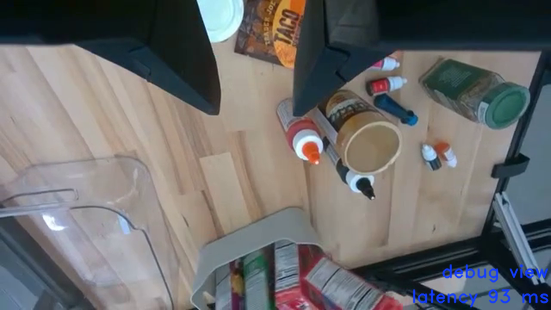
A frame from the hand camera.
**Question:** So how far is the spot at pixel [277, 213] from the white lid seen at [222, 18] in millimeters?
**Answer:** roughly 302 mm

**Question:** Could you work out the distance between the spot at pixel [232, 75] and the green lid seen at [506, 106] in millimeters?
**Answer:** roughly 280 mm

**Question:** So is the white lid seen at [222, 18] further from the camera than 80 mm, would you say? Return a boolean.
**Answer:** true

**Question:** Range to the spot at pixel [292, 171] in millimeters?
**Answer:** roughly 396 mm

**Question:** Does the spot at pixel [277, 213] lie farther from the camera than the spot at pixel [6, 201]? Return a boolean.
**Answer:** true

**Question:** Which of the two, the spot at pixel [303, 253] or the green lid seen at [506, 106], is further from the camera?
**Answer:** the spot at pixel [303, 253]

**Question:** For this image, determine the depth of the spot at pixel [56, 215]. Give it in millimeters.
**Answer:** roughly 371 mm

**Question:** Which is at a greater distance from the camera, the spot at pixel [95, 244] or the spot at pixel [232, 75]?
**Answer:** the spot at pixel [95, 244]

